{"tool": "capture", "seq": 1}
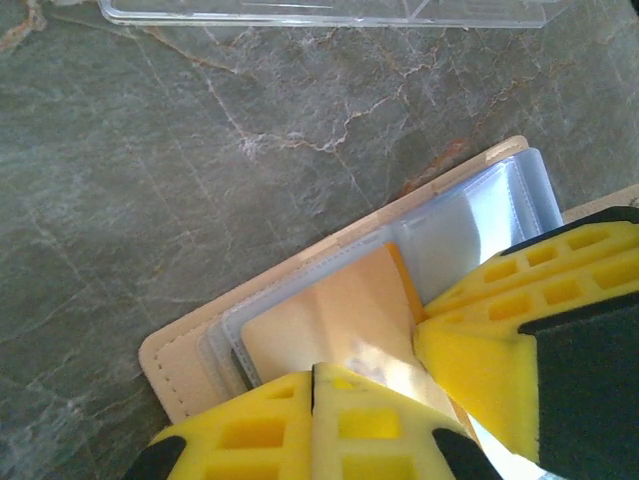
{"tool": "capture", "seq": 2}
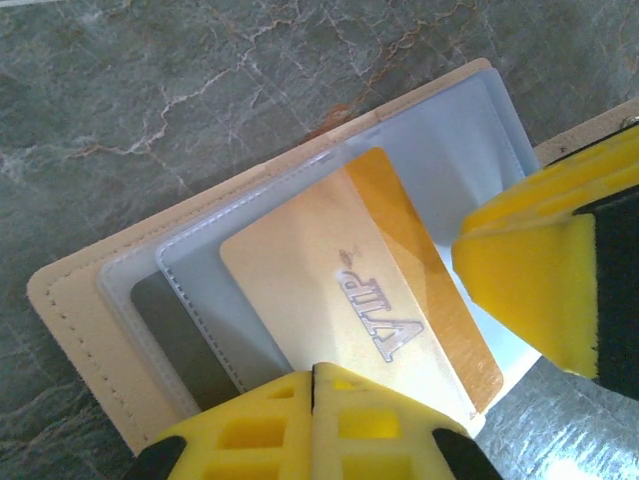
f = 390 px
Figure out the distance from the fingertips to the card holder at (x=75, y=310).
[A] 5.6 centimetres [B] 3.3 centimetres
A
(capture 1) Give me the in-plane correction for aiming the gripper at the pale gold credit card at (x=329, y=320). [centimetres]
0.3 centimetres right, 0.6 centimetres up
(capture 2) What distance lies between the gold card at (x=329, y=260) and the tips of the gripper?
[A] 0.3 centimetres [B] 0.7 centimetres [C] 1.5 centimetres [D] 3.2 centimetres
D
